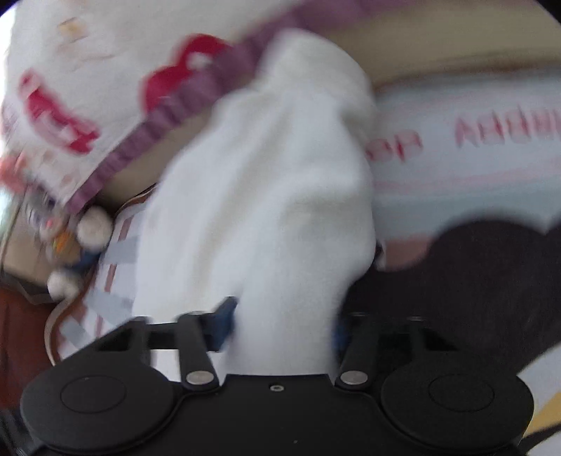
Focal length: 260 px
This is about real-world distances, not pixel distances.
Distance (point [425, 318], point [213, 106]):
34.3 cm.
nearer of point [159, 198] and point [425, 318]:
Point [425, 318].
distance from camera to point [342, 35]:
19.6 cm.
point [171, 127] camera distance:
35.5 cm.
greater camera distance (point [432, 153], point [213, 106]):
Point [213, 106].
depth of point [418, 335]:
7.4 cm.
